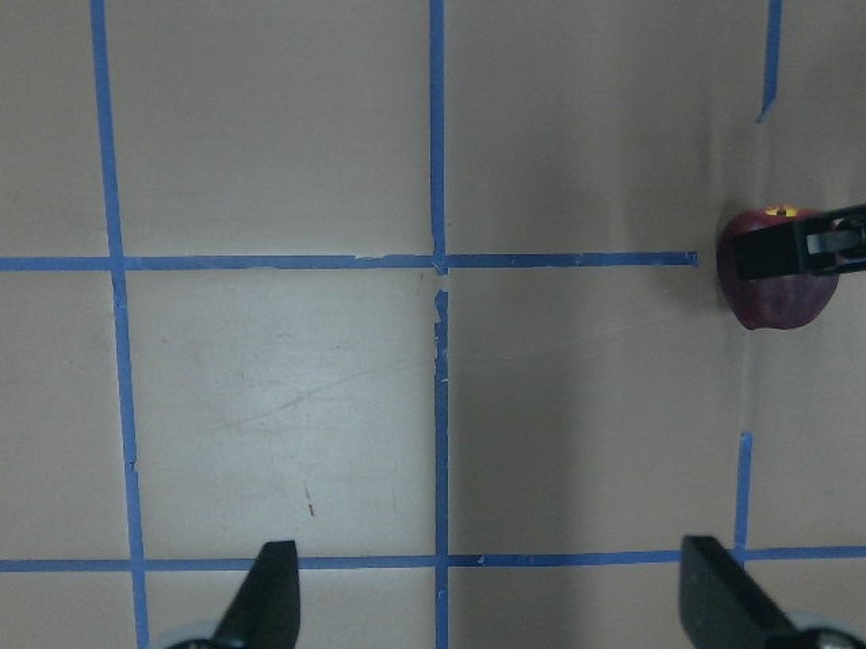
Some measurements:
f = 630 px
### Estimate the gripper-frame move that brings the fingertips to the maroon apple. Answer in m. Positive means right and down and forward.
0.21, -0.04, 0.27

